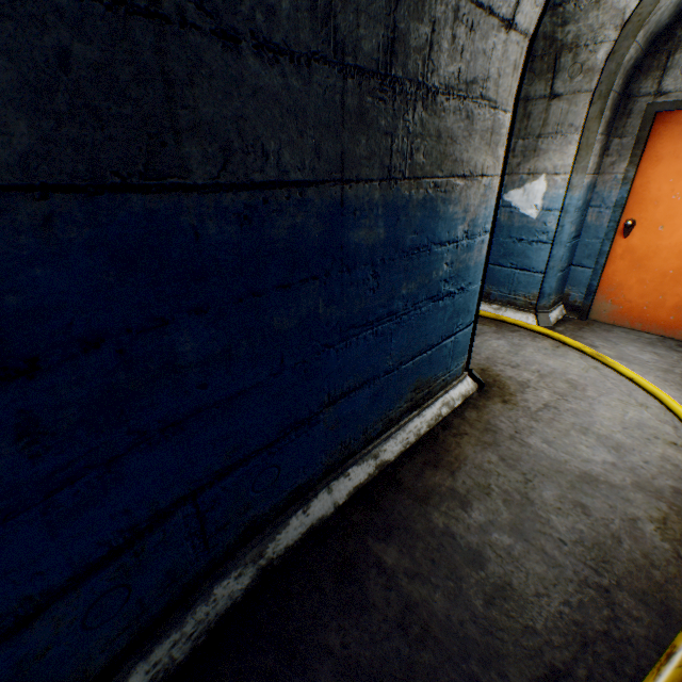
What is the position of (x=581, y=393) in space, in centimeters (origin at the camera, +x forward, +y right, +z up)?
(279, 196, -43)

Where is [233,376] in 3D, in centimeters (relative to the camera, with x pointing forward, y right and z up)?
(117, -37, -12)

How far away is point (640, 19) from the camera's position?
2654 mm

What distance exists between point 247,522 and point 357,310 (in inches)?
40.7

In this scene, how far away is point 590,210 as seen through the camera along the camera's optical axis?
3779mm

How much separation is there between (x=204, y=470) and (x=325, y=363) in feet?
2.07

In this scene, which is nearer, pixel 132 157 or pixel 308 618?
pixel 132 157

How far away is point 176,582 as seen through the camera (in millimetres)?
1236

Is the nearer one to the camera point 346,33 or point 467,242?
point 346,33

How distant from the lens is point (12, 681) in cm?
86

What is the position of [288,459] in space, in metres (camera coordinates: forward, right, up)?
(1.53, -0.24, -0.53)

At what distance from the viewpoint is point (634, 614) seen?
140cm

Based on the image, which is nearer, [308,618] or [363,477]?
[308,618]

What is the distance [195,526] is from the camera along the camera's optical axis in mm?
1243

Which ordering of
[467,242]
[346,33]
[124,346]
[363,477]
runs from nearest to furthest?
[124,346], [346,33], [363,477], [467,242]

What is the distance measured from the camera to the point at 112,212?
781 mm

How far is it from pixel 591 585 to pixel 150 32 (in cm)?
242

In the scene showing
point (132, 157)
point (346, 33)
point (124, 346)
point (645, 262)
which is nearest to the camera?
point (132, 157)

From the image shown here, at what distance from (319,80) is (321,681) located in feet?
6.68

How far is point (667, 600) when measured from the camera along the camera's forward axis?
1.44 m

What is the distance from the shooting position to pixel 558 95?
3.20 meters

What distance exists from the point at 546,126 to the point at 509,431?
3.02m

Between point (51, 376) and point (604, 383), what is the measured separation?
363 cm
